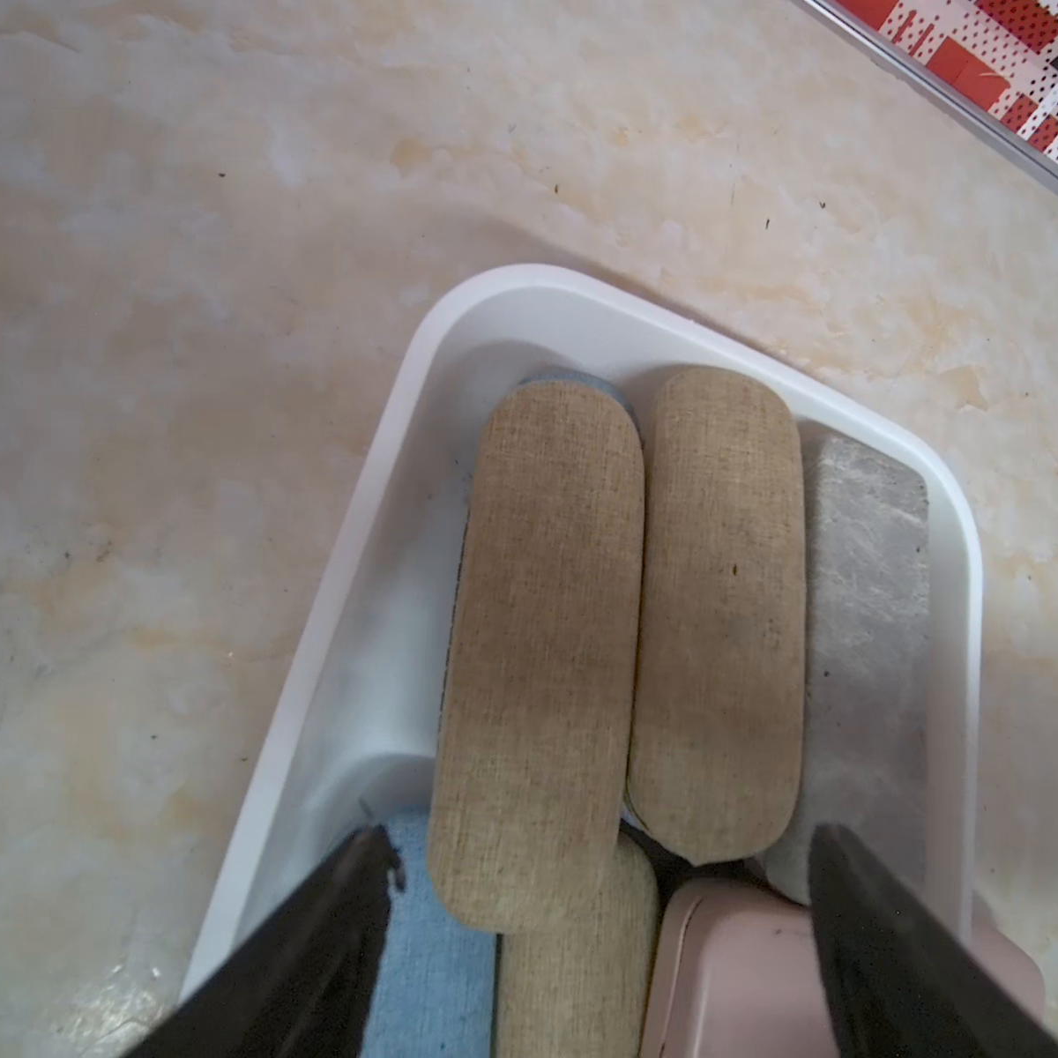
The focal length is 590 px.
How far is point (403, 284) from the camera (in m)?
0.263
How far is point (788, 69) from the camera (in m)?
0.378
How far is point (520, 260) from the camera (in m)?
0.286
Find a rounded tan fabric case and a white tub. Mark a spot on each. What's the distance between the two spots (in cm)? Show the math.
Rounded tan fabric case: at (537, 699), depth ≈ 17.7 cm
White tub: at (349, 743), depth ≈ 21.9 cm
Difference across the image ≈ 7.8 cm
Depth difference = 21.9 − 17.7 = 4.2 cm
Straight-line distance = √(difference across the image² + depth difference²) = √(7.8² + 4.2²) = 8.9 cm
